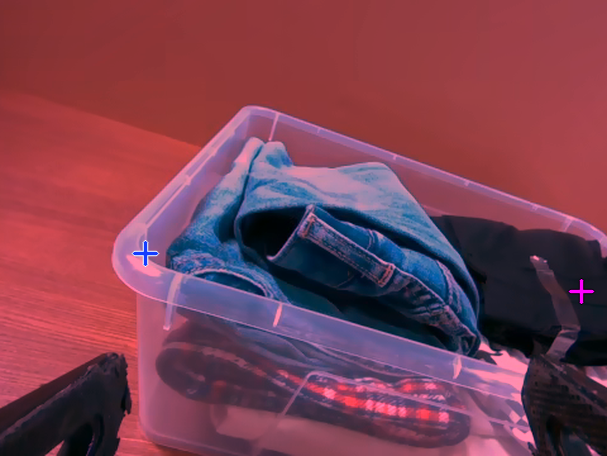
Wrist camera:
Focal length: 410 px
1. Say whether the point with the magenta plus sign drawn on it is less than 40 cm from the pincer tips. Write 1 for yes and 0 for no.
1
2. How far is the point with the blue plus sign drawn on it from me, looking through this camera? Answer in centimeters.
About 18.0 cm
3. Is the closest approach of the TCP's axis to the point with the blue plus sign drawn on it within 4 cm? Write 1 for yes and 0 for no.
0
